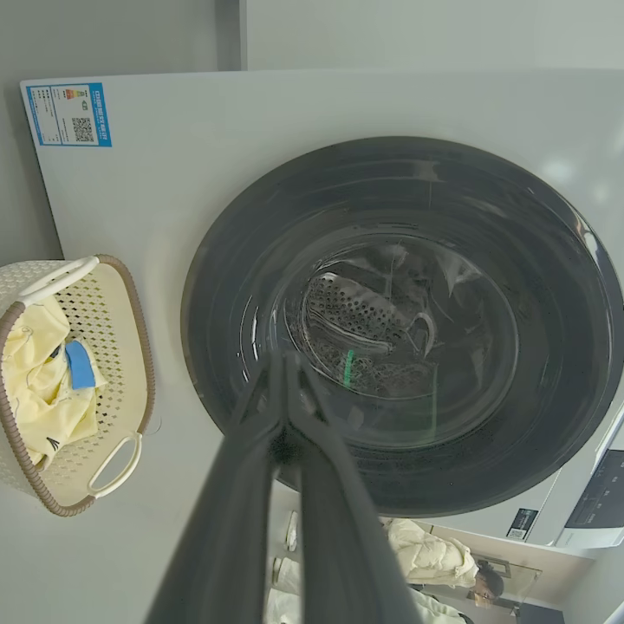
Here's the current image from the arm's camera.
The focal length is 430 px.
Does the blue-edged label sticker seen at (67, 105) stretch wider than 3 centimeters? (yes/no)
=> yes
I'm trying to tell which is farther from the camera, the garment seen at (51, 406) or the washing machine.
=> the garment
